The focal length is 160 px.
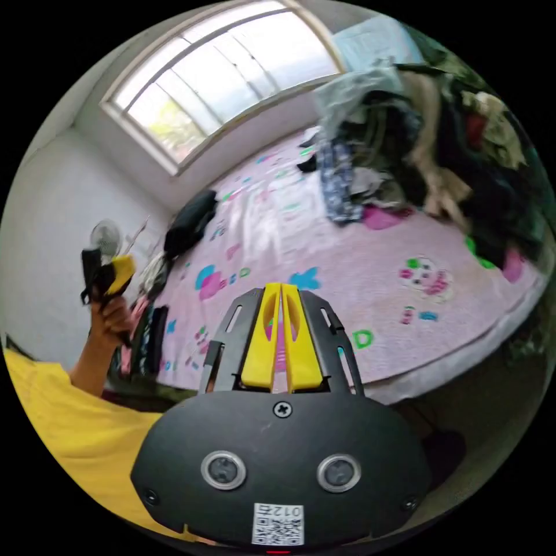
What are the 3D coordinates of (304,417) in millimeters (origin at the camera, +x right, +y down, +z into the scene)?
(8, 43, 41)

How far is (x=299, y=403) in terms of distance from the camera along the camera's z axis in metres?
0.045

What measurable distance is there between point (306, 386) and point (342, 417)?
0.067 feet

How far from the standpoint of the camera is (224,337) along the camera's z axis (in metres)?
0.074

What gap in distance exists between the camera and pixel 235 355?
0.066 meters

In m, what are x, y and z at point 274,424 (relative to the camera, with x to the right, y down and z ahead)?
(-0.001, 0.044, 0.039)

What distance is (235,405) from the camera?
4.3cm

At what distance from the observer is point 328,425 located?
3.8 centimetres

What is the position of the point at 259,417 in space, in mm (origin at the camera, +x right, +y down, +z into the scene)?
(-6, 43, 41)

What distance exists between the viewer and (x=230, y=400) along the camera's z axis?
45 mm

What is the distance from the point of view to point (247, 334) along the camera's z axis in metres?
0.076

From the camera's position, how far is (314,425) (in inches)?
1.50

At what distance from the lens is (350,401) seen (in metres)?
0.044
